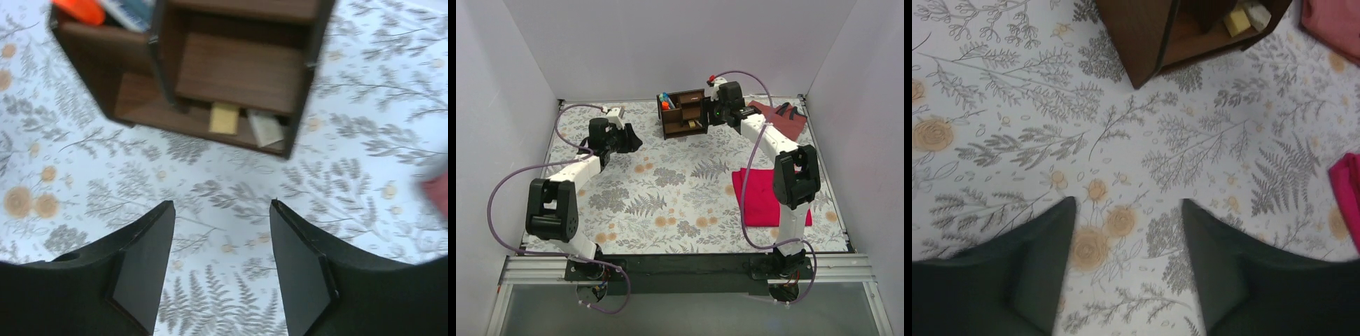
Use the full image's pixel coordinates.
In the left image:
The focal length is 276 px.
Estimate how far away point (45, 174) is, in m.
0.332
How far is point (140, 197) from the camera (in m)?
0.310
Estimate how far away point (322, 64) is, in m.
0.286
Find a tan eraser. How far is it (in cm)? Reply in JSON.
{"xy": [224, 117], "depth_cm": 24.0}
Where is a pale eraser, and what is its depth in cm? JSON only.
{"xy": [264, 128], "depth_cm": 23.4}
